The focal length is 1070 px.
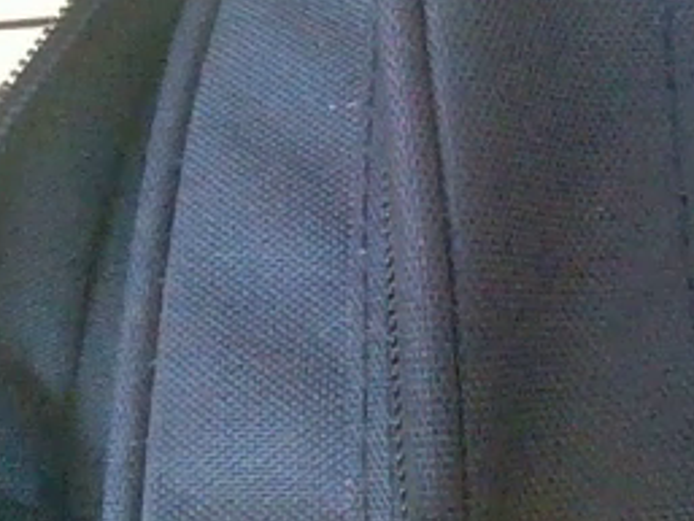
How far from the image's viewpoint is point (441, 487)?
0.318ft

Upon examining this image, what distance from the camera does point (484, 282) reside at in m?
0.106

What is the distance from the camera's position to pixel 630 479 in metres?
0.106

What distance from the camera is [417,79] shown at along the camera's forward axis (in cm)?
10.8

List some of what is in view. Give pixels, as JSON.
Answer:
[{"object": "large navy-blue fabric backpack", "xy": [644, 106]}]

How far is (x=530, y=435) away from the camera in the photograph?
0.106 metres

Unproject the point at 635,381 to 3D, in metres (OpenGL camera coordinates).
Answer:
(0.030, -0.012, -0.108)

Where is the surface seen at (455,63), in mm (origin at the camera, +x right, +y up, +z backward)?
(11, 20, -109)

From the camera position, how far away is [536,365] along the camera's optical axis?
10.7 cm

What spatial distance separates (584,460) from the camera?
10.6cm

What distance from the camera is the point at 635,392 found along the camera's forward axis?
0.107 meters
